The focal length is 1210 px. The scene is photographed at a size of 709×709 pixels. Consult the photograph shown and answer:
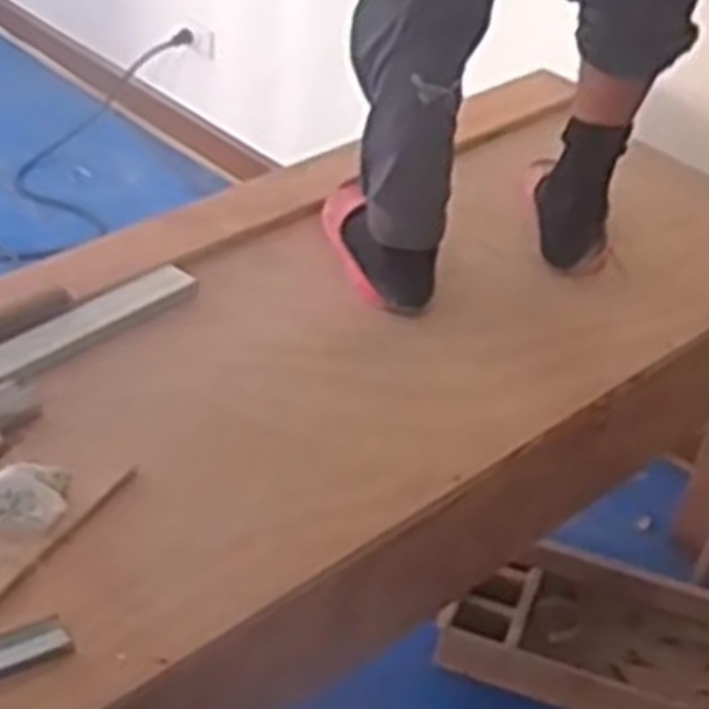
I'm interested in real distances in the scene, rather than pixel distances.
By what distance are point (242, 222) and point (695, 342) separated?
59.9cm

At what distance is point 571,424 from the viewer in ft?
4.649

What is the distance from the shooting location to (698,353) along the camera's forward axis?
1565 mm

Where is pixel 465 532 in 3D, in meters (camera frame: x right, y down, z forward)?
(0.121, 0.196, 1.321)

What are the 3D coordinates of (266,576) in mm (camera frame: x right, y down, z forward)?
(-85, 215, 1162)

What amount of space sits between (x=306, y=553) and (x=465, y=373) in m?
0.357

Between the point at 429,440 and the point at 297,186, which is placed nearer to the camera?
the point at 429,440

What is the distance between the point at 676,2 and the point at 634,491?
103.1cm

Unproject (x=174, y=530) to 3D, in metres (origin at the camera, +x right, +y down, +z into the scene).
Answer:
(-0.179, 0.176, 1.201)

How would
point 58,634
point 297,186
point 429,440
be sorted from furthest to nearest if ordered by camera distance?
point 297,186
point 429,440
point 58,634

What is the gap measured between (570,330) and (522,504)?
24.9 centimetres

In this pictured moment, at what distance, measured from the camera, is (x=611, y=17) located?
146.7 centimetres

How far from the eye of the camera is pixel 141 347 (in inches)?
55.16

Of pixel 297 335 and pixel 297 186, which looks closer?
pixel 297 335

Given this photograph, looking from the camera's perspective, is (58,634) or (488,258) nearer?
(58,634)

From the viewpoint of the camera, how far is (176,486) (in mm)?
1253

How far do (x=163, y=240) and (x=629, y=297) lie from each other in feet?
1.972

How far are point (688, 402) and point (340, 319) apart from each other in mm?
508

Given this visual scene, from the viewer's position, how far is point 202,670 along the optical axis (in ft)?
3.615

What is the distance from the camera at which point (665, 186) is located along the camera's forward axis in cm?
181.0

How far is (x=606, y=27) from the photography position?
4.833 feet

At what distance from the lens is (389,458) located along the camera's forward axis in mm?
1317

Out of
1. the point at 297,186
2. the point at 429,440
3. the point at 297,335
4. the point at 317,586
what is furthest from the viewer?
the point at 297,186
